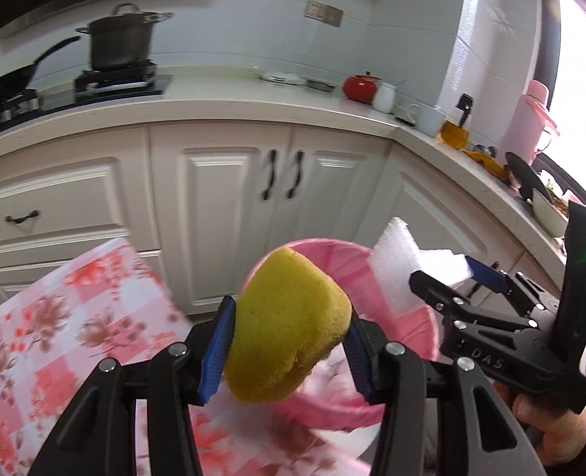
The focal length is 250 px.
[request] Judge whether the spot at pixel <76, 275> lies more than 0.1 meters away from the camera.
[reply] yes
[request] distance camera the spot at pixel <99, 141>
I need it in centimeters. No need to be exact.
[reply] 34 centimeters
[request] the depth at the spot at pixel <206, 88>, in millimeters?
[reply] 465 millimeters
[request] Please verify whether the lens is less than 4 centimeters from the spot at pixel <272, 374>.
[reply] no
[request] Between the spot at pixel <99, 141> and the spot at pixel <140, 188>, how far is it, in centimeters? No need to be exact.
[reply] 14 centimeters
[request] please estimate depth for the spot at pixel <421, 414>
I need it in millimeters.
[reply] 47 millimeters
